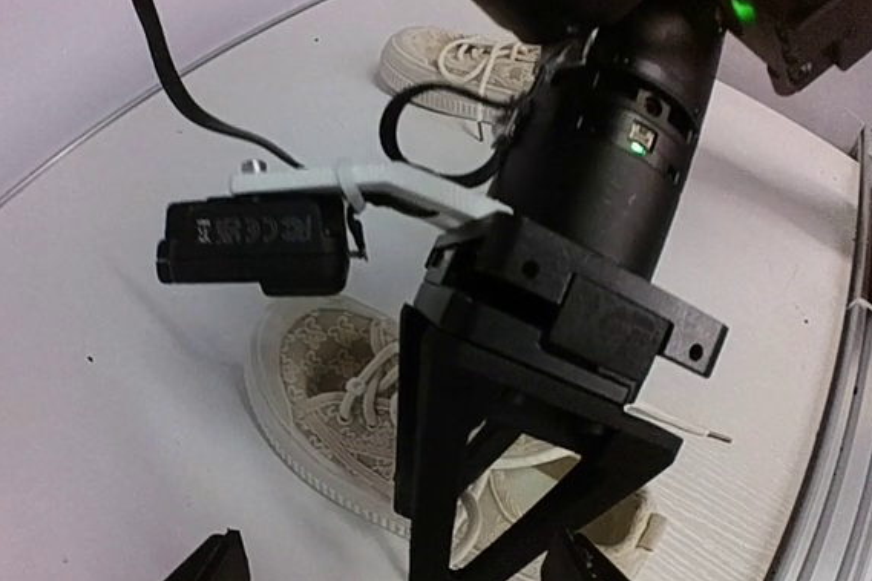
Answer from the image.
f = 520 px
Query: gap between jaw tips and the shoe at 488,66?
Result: The separation between the fingertips and the shoe at 488,66 measures 41.1 centimetres.
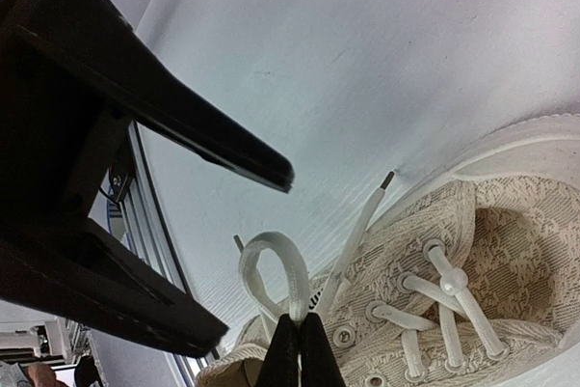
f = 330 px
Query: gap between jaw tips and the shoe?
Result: The separation between the fingertips and the shoe measures 7.1 centimetres.
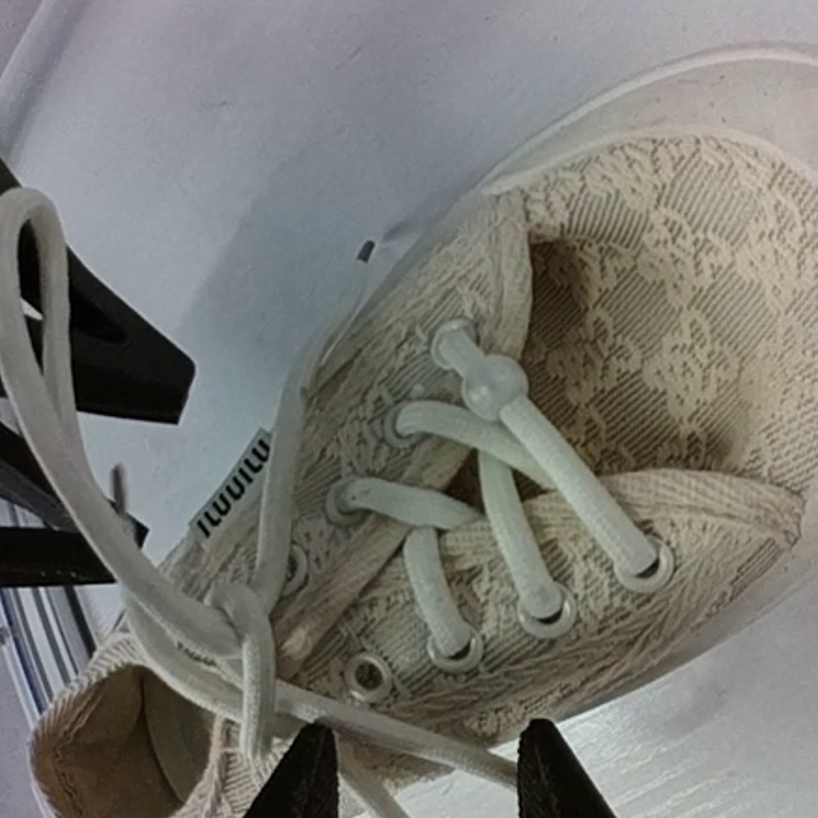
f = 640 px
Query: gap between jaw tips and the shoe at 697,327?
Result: The separation between the fingertips and the shoe at 697,327 measures 7.8 centimetres.
